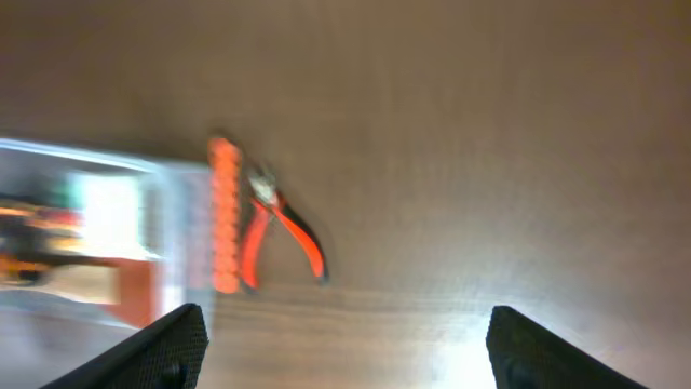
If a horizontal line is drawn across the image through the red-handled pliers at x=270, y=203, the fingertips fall below it.
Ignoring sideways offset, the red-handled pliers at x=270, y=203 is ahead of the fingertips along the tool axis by 19.0 cm.
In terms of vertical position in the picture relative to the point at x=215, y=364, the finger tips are further up.
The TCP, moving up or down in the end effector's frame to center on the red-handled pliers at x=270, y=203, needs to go 5.8 cm down.
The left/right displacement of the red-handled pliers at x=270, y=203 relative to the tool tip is 6.1 cm left.
